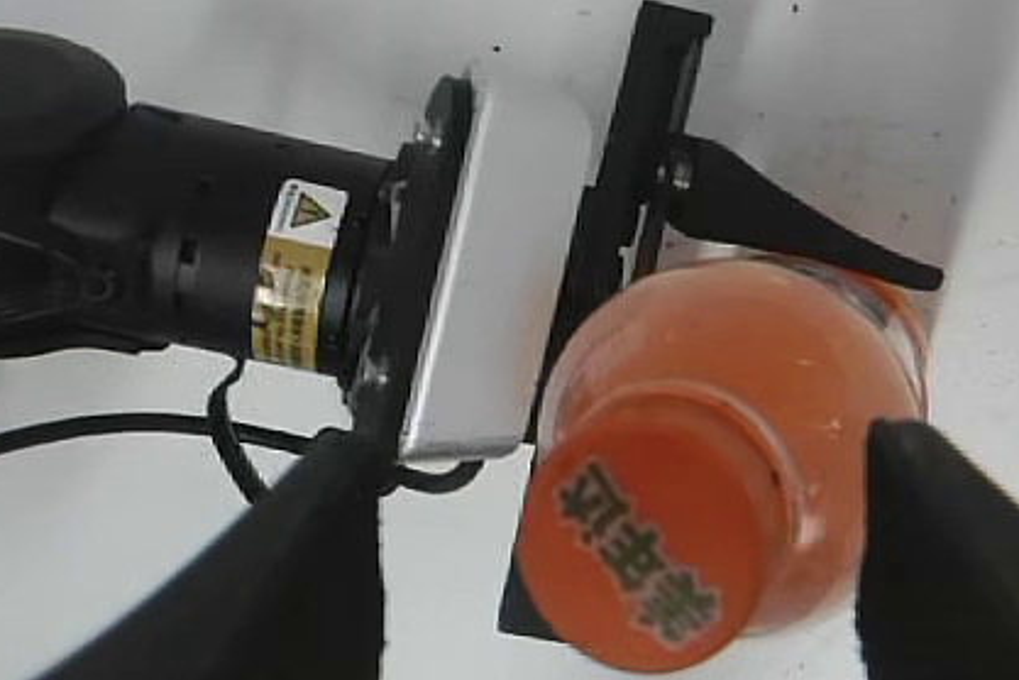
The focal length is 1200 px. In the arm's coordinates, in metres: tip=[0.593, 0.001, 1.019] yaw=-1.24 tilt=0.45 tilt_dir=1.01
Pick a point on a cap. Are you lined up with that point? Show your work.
Cap: at (661, 551)
Where the gripper would land: (649, 491)
Gap right in the image ≈ 0.001 m
Gap up in the image ≈ -0.007 m
Image right, in the arm's axes = (cos(yaw), sin(yaw)) = (cos(-1.24), sin(-1.24)) = (0.325, -0.946)
Image up, in the arm's axes = (-sin(yaw), cos(yaw)) = (0.946, 0.325)
Move = gap right · image right + gap up · image up = 0.001 · (0.325, -0.946) + (-0.007) · (0.946, 0.325) = (-0.006, -0.003) m
New position = tip + move = (0.593, 0.001) + (-0.006, -0.003) = (0.587, -0.002) m
Length of the move = √((-0.006)² + (-0.003)²) = 0.007 m
Lined up (within 0.02 m)? 0.007 < 0.02, so yes
